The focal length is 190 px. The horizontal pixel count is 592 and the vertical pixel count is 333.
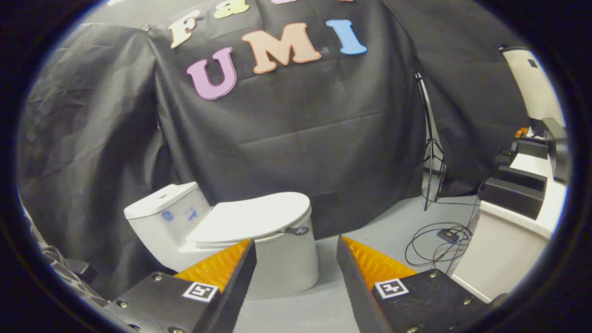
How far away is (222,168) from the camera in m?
0.981

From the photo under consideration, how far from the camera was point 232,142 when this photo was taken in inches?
37.10

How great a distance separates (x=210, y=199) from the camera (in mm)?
1025

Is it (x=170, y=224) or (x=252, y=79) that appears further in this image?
(x=252, y=79)

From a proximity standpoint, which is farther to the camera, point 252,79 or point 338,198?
point 338,198

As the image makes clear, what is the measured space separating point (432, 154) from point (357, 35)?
38.08 inches

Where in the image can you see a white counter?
[500,243]

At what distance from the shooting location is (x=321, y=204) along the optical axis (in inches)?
39.82

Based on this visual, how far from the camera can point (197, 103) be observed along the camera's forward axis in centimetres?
90.0

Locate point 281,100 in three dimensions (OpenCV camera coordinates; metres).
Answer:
(-0.074, -0.374, 0.881)

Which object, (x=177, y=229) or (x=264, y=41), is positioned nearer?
(x=177, y=229)

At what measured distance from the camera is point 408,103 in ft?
2.887

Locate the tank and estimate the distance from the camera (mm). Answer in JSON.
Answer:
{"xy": [166, 208], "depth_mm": 542}

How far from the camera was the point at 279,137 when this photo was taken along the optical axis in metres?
0.928

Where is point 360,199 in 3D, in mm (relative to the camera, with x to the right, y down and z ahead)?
(368, 212, 1018)

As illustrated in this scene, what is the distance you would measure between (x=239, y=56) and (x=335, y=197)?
1028 mm

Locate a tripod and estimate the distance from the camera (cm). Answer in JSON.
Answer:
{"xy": [431, 151], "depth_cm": 101.4}

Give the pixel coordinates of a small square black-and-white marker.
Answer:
(200, 291)

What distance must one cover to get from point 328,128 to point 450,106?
2.584ft

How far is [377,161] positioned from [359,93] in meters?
0.421

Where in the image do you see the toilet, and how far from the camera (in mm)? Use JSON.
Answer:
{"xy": [279, 263], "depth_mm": 563}

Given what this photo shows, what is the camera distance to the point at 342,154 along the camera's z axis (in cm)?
92.6

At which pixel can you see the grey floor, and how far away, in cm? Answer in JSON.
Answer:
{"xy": [373, 231], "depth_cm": 101.6}
